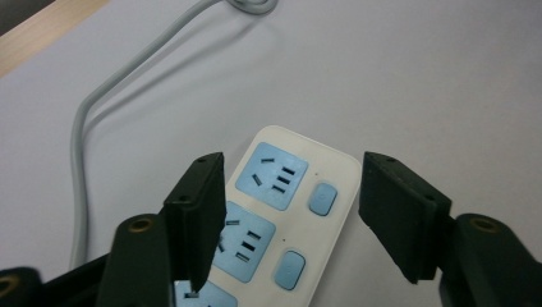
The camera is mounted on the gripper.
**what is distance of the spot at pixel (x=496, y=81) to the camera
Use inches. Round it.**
About 8 in.

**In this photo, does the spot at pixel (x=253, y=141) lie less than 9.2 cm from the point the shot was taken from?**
nope

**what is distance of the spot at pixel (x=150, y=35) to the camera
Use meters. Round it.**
About 0.27 m.

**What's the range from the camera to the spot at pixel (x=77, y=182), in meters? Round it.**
Depth: 0.21 m.

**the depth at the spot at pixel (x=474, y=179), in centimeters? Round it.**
Close to 18 cm.

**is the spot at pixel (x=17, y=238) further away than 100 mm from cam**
yep

